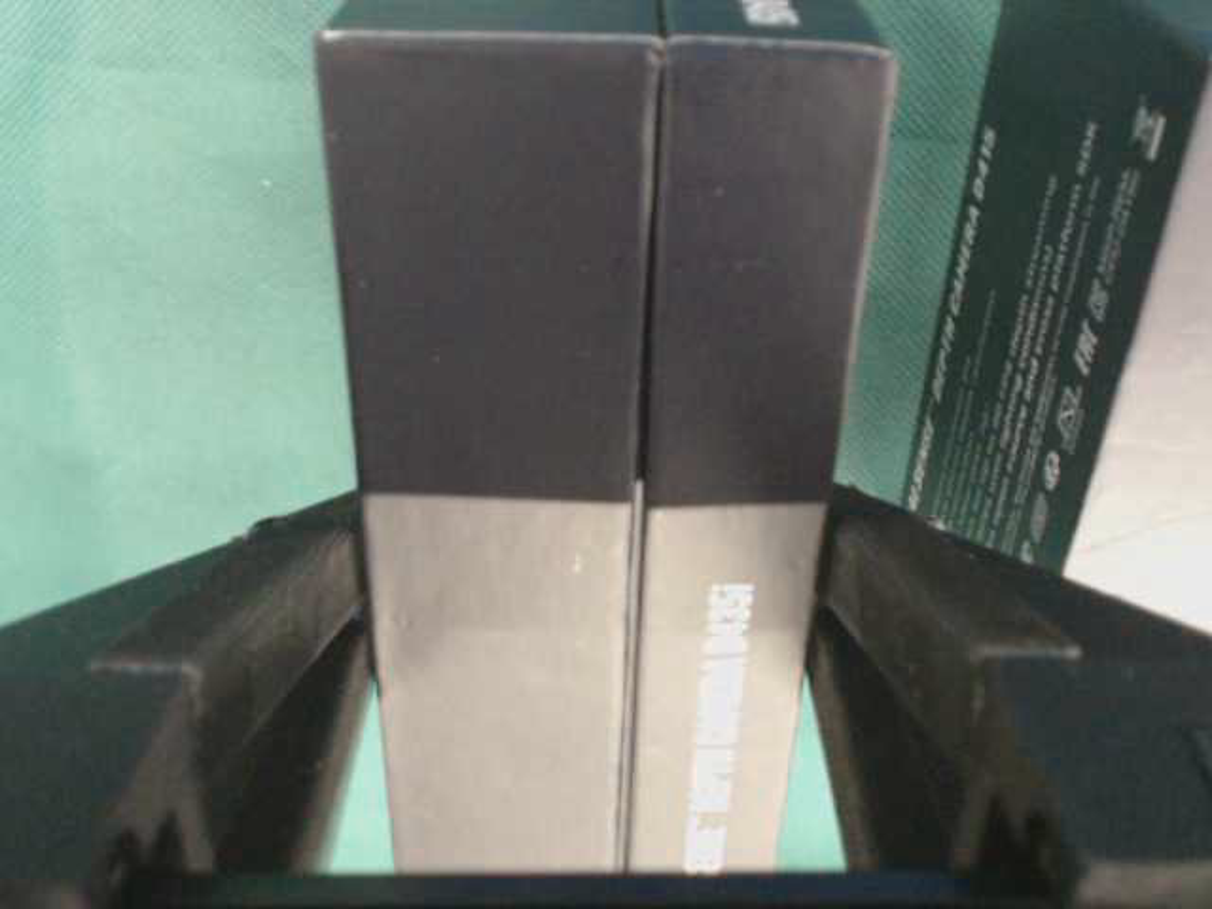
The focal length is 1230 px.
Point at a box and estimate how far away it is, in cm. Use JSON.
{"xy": [489, 124], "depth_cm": 10.4}
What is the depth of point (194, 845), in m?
0.092
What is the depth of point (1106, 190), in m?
0.147
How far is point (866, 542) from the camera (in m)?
0.126
